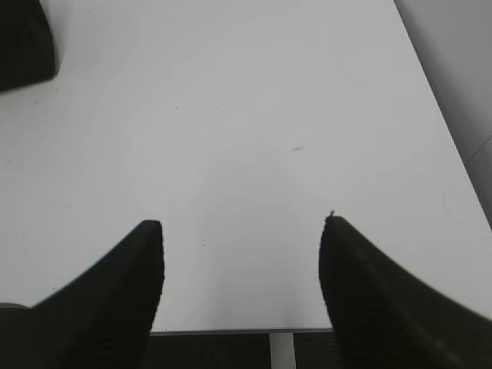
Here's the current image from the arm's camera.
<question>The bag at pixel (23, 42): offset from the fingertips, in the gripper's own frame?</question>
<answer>22.7 cm left, 3.0 cm up, 32.8 cm forward.</answer>
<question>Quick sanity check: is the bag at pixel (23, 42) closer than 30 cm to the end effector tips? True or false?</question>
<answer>False.</answer>
